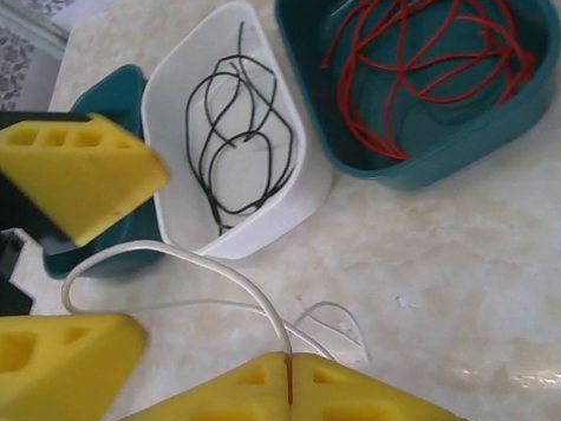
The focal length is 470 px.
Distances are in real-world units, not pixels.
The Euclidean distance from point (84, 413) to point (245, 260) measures 316 millimeters.
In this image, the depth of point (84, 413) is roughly 119 millimeters.
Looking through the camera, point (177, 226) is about 445 millimeters away.
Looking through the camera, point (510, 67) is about 324 millimeters away.
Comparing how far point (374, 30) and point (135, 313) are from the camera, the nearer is point (374, 30).
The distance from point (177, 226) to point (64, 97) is 481 millimeters.
